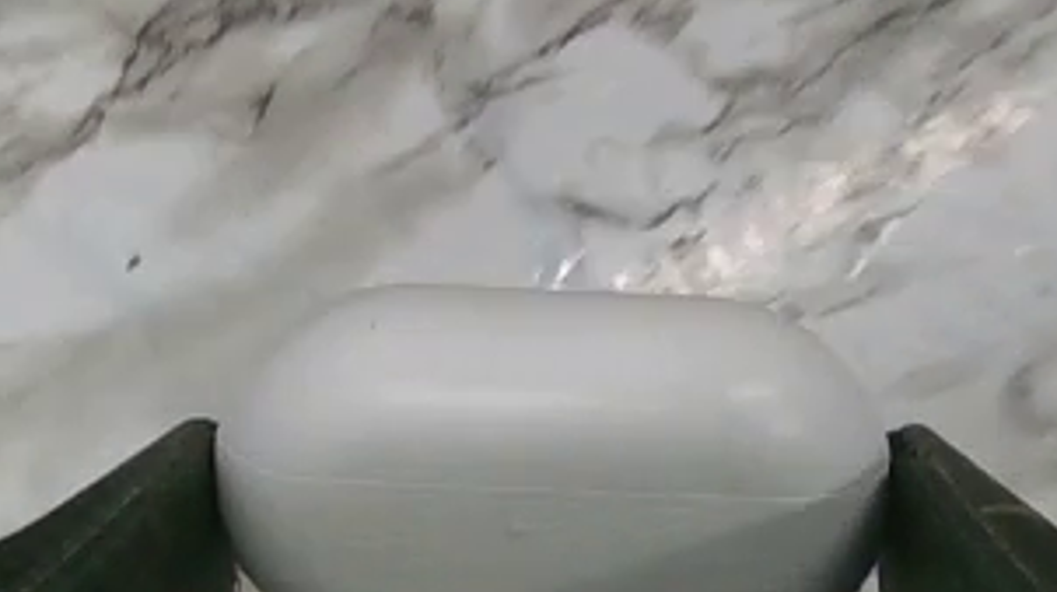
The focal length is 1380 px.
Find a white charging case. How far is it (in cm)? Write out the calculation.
Location: (463, 474)
Edges: (217, 462), (878, 492)
Span in pixels = sqrt((878 - 217)**2 + (492 - 462)**2) = 662 px
True span ~ 6.3 cm
Distance from the camera = focal length * true span / span in pixels = 1380 * 6.3 / 662 = 13.1 cm
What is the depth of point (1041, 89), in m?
0.287
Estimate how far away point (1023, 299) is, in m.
0.276
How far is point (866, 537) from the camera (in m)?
0.132
